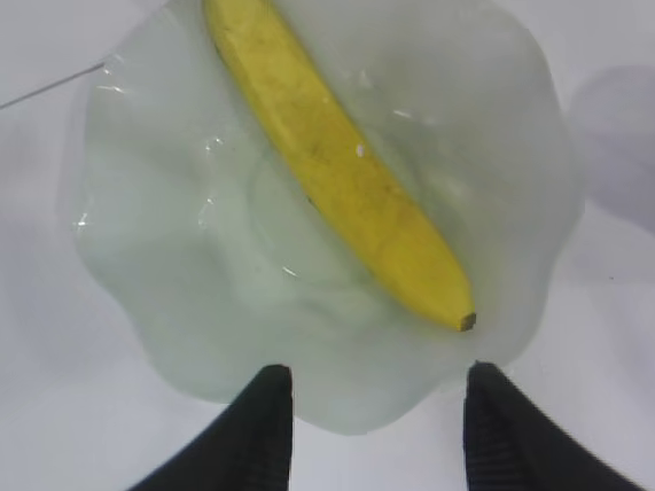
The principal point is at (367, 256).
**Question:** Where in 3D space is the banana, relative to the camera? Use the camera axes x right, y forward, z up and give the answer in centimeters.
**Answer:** (-1.0, 26.1, 3.3)

